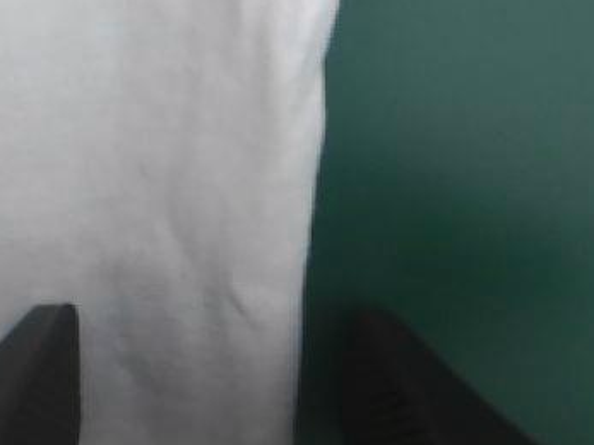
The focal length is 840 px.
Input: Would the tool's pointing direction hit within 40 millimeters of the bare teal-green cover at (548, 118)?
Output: No
